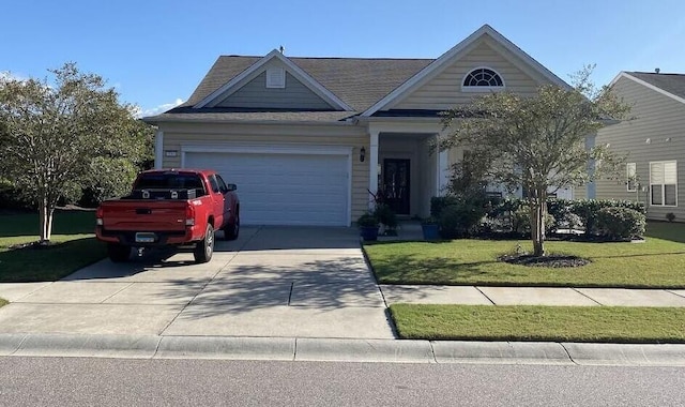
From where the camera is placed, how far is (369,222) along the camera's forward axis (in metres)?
13.8

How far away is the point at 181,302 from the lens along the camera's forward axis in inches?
298

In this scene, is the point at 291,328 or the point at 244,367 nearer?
the point at 244,367

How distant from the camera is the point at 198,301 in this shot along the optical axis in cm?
764

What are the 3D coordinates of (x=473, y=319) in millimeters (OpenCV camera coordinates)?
(1587, 1406, 6633)

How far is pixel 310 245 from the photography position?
13000 millimetres

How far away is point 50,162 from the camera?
455 inches

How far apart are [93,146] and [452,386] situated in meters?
9.35

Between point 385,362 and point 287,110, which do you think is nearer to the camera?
point 385,362

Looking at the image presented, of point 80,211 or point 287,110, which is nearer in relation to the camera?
point 287,110

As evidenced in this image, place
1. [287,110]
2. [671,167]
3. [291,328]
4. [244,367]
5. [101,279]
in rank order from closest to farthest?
[244,367], [291,328], [101,279], [287,110], [671,167]

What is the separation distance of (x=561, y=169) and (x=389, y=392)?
757cm

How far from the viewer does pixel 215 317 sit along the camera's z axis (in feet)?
22.4

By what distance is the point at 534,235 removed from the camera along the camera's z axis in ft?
36.7

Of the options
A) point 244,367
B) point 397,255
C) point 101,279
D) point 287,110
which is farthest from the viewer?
point 287,110

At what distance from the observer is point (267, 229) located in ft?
53.1

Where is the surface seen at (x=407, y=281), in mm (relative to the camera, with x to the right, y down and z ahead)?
(1065, 1276, 9008)

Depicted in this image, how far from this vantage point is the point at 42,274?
9.19 meters

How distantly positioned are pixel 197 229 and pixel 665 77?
2210 cm

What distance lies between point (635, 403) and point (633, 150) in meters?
21.8

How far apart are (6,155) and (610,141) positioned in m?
23.6

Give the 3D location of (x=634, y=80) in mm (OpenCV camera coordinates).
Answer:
(12618, -5302, 23703)

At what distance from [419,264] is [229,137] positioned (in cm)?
879
